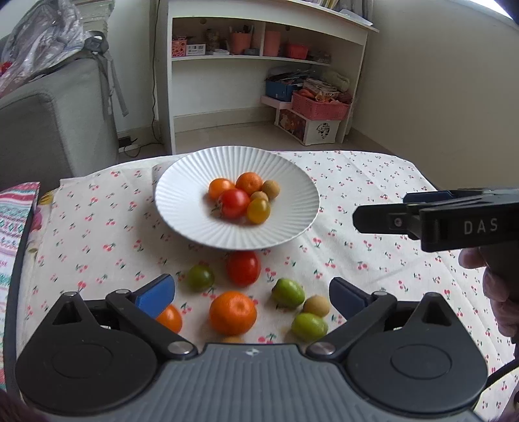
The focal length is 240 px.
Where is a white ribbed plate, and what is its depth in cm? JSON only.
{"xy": [185, 208], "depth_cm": 29.1}
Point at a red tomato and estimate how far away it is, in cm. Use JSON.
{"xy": [243, 268], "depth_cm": 23.9}
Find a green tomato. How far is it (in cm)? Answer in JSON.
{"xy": [200, 278], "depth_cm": 23.2}
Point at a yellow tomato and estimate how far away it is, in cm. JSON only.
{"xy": [259, 210], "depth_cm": 28.7}
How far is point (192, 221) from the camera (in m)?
0.27
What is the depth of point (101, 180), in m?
0.34
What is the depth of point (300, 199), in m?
0.31
